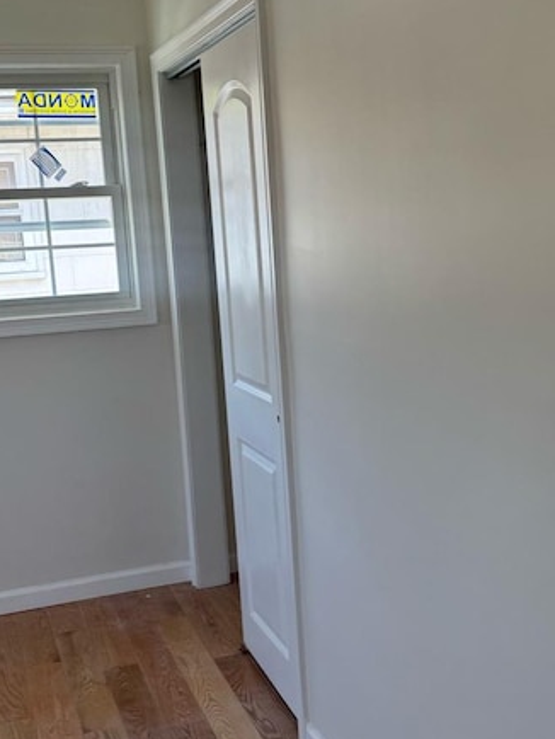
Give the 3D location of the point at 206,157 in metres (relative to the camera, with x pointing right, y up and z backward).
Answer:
(-0.26, 0.79, -3.72)

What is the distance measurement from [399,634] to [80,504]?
2178 millimetres

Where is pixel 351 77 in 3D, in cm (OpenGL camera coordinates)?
(16, 64, -221)

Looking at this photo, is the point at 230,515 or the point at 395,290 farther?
the point at 230,515

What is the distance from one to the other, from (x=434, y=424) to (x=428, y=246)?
356 millimetres

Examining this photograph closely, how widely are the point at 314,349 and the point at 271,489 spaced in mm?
674

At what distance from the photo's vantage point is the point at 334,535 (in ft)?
8.50

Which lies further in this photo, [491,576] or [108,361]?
[108,361]

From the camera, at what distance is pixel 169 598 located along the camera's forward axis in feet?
13.6

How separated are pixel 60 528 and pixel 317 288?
207cm

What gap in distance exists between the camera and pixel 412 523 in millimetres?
2134

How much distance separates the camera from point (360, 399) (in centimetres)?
234

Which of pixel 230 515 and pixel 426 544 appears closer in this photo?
pixel 426 544

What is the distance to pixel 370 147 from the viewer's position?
2.14m

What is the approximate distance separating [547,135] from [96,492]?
2993 millimetres

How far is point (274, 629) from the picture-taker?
3233mm

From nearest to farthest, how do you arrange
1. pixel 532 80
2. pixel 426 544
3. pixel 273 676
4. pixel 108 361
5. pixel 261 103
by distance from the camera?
pixel 532 80 < pixel 426 544 < pixel 261 103 < pixel 273 676 < pixel 108 361

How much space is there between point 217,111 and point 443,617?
1.86m

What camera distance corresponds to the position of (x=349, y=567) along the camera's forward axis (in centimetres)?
251

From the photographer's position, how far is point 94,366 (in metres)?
4.08

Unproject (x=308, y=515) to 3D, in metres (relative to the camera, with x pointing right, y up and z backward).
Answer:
(0.09, -0.41, -2.77)

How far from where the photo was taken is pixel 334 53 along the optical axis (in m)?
2.28

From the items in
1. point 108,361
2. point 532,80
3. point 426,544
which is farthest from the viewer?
point 108,361
